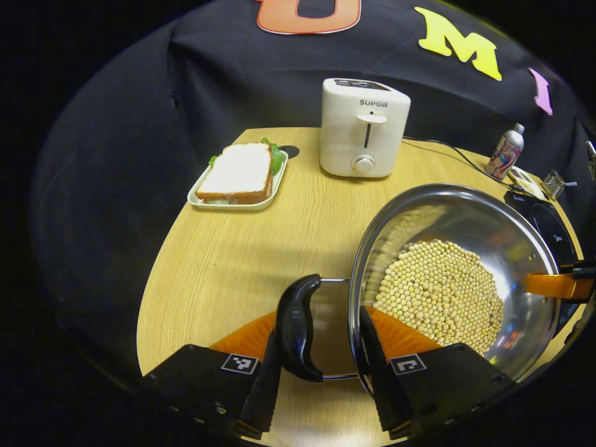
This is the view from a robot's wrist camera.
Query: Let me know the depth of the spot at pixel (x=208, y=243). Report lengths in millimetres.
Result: 230 millimetres.
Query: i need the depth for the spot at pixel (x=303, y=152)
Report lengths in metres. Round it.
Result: About 0.36 metres from the camera.
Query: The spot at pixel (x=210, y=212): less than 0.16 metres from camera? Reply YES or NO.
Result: NO.
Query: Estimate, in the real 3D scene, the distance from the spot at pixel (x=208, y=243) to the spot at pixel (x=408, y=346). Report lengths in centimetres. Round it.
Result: My estimate is 23 centimetres.
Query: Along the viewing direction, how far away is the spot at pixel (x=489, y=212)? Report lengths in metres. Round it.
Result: Roughly 0.15 metres from the viewpoint.
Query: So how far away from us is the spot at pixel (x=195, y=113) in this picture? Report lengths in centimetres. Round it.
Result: Approximately 46 centimetres.
